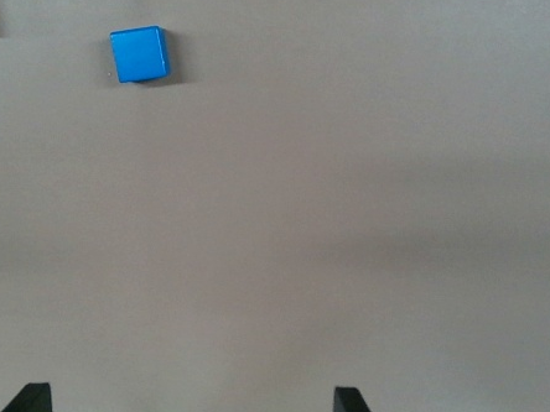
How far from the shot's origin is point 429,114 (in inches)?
22.38

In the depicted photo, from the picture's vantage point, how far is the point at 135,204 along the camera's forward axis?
0.57 meters

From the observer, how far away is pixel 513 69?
0.56 meters

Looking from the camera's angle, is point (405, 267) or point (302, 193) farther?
point (405, 267)

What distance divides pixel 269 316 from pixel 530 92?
0.41 metres

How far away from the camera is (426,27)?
540 mm

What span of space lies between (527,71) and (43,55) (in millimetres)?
536

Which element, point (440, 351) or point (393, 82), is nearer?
point (393, 82)

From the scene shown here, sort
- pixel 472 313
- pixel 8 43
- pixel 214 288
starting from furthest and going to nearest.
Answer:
pixel 472 313 → pixel 214 288 → pixel 8 43

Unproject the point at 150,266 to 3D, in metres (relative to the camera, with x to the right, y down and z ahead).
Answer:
(-0.159, 0.077, 0.598)

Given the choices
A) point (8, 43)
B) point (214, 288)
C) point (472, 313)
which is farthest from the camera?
point (472, 313)

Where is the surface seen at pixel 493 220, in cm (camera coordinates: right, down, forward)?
(26.8, 1.9, 61.6)

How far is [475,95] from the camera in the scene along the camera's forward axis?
56.7 cm

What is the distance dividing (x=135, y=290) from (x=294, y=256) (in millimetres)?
209

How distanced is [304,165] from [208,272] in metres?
0.18

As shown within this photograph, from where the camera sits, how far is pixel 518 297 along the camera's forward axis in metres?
0.65

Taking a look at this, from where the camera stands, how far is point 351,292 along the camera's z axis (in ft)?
2.07

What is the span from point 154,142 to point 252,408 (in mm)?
403

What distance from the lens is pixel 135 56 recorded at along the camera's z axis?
477 millimetres

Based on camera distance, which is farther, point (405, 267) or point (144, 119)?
point (405, 267)

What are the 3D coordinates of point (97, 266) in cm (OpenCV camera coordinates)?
(-22.7, 7.8, 59.3)

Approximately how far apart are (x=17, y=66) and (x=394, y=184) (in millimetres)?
454

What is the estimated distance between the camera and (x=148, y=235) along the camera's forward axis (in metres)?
0.58
